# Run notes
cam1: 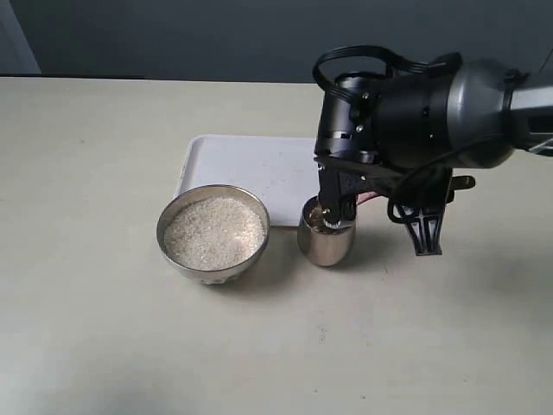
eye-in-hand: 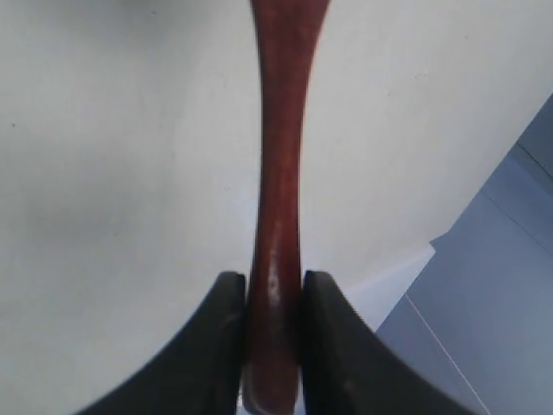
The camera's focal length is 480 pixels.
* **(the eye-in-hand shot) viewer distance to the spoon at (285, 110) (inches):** 3.6
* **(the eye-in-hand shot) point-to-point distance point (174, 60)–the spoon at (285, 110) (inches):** 5.1
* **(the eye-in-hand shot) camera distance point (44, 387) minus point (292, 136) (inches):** 12.2
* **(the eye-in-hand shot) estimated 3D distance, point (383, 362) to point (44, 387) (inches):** 15.9
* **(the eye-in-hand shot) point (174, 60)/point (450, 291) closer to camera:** point (174, 60)
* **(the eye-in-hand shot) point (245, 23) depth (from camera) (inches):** 8.2
